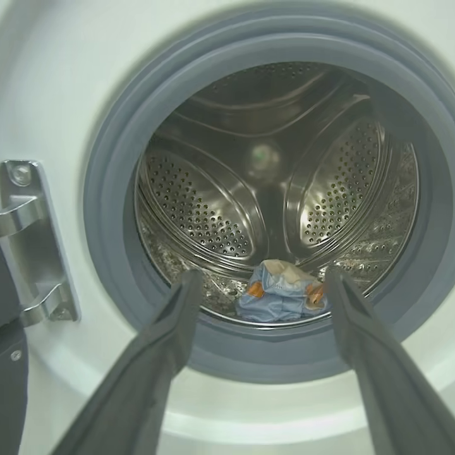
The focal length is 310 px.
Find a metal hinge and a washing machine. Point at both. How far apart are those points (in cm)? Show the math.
Metal hinge: at (21, 223), depth ≈ 20.7 cm
Washing machine: at (122, 143), depth ≈ 21.5 cm
Offset across the image ≈ 8.6 cm
Depth offset = 21.5 - 20.7 = 0.8 cm
Straight-line distance = √(offset across the image² + depth offset²) = √(8.6² + 0.8²) = 8.6 cm
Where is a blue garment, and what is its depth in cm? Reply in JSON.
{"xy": [282, 297], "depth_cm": 42.7}
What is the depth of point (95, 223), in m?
0.236
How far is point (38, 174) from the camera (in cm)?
21.3
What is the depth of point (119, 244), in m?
0.247
